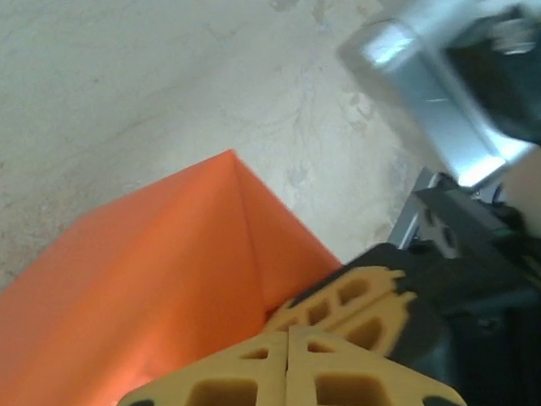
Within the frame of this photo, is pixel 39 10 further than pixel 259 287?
Yes

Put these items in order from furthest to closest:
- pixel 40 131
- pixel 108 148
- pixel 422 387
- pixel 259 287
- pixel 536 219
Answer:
pixel 108 148
pixel 40 131
pixel 259 287
pixel 536 219
pixel 422 387

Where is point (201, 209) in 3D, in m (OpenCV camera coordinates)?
(-0.021, 0.002, 0.133)

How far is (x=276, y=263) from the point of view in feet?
0.47

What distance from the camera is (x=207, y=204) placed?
0.441 feet

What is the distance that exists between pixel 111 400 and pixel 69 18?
243 millimetres

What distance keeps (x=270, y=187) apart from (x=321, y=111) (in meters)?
0.10

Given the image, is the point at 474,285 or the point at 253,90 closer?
the point at 474,285

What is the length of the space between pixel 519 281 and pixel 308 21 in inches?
14.26

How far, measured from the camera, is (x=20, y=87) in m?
0.24

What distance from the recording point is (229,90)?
33.5 cm

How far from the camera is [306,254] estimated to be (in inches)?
5.99

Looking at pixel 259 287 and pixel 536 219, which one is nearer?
pixel 536 219

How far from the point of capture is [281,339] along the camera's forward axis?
3.35 inches

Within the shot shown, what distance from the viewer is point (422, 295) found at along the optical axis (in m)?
0.10

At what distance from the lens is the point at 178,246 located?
126mm

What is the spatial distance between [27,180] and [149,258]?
0.516 ft

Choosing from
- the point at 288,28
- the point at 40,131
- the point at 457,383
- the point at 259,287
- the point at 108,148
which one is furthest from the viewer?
the point at 288,28

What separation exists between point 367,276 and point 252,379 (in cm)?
6.1

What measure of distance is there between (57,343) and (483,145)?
10.9cm

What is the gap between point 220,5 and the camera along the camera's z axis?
0.34 meters

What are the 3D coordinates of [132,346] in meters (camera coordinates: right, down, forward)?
(-0.034, 0.036, 0.110)

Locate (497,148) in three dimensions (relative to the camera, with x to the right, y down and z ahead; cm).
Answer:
(4.5, -1.1, 8.4)
